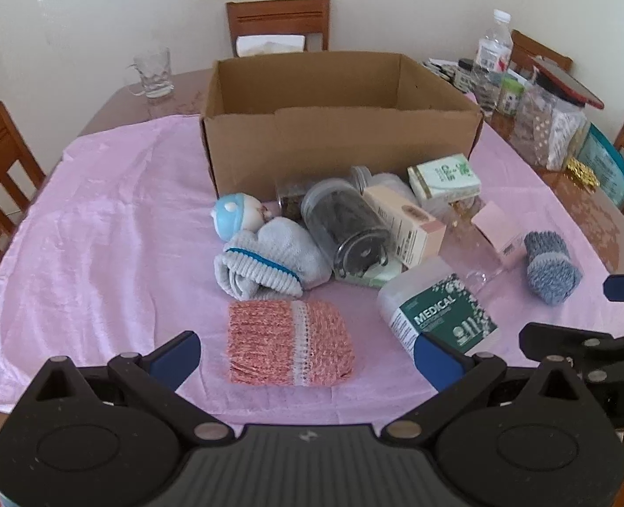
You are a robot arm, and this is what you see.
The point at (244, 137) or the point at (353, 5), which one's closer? the point at (244, 137)
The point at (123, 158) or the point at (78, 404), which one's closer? the point at (78, 404)
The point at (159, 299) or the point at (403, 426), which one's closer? the point at (403, 426)
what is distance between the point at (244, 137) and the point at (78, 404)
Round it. about 26 cm
